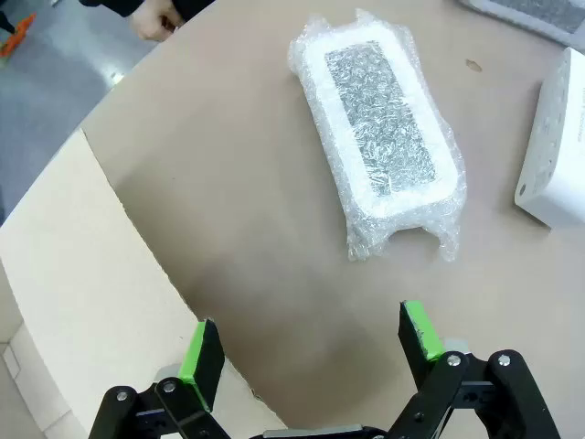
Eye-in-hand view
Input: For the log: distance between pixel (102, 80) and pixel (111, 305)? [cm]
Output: I'd say 177.1 centimeters.
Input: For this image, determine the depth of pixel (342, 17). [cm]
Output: I'd say 26.6 centimeters.
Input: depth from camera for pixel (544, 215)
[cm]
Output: About 19.3 centimeters.
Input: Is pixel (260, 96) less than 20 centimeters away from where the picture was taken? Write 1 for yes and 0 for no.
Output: 0
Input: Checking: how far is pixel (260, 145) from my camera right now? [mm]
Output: The depth is 265 millimeters.
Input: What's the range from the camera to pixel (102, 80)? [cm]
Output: I'd estimate 144.6 centimeters.
